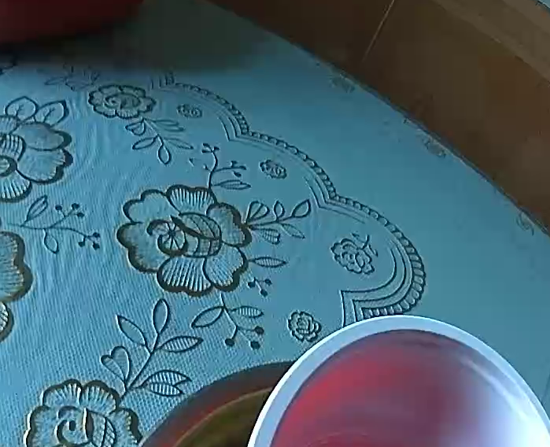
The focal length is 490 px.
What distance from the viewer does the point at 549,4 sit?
895 millimetres

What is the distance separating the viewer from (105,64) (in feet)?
1.409

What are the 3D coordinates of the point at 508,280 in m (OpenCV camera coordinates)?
(0.207, 0.041, 0.395)

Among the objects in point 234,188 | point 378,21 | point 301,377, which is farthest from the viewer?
point 378,21

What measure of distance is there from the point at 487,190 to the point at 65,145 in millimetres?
415

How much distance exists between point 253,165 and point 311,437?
10.28 inches

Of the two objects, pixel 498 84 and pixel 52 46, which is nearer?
pixel 52 46

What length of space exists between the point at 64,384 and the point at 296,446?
131mm

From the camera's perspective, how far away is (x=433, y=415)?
0.494 ft

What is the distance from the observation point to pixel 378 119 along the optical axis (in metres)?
0.514

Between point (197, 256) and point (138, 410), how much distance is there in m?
0.107

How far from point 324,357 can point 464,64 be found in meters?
1.142

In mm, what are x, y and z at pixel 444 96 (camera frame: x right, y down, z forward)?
(416, -338, 1147)

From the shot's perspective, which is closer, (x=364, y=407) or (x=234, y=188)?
(x=364, y=407)

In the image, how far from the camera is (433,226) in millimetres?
406

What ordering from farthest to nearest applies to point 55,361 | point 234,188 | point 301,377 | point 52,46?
point 52,46 → point 234,188 → point 55,361 → point 301,377

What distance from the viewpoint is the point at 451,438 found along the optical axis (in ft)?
0.490

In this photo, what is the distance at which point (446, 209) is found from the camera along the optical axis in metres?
0.434

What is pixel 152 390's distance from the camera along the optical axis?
22.3cm

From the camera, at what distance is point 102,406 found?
0.687ft

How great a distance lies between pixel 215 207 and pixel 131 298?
0.317ft

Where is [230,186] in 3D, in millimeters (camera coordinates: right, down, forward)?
(-32, -27, 350)

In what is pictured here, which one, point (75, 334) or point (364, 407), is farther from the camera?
point (75, 334)
